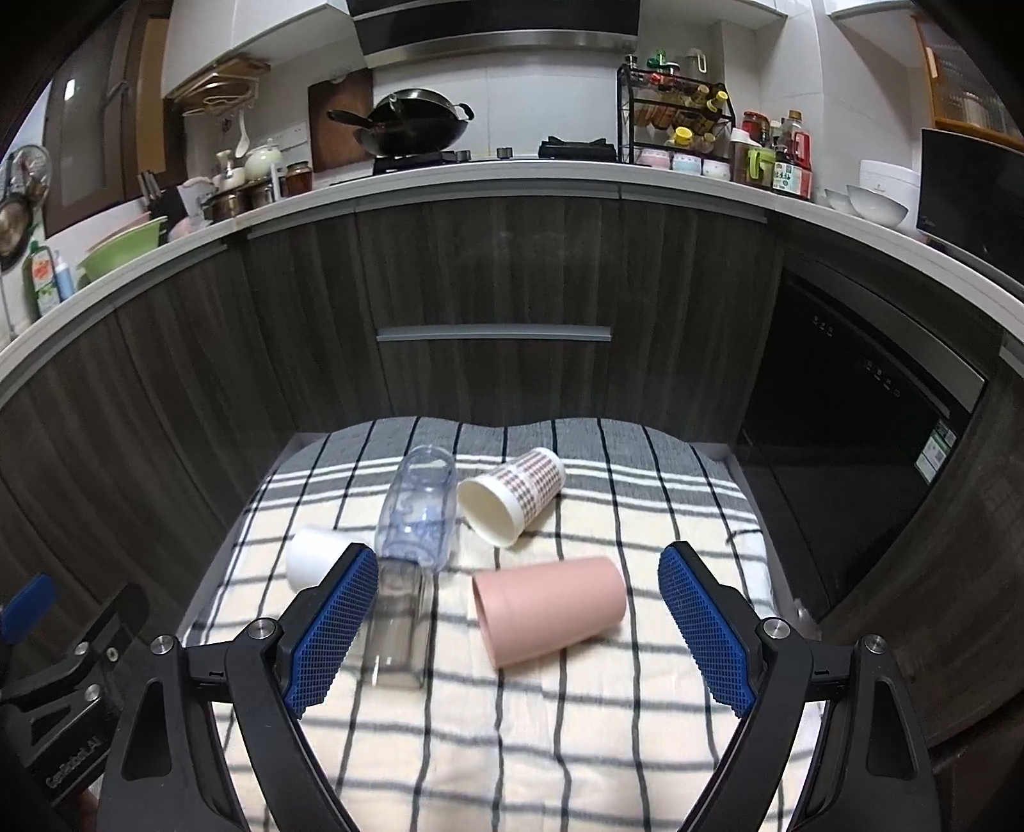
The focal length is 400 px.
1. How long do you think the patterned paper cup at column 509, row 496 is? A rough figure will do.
About 11 centimetres
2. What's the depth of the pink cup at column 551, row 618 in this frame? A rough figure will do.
About 25 centimetres
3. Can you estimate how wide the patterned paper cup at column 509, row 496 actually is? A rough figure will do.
About 6 centimetres
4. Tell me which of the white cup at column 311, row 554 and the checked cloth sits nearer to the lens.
The checked cloth
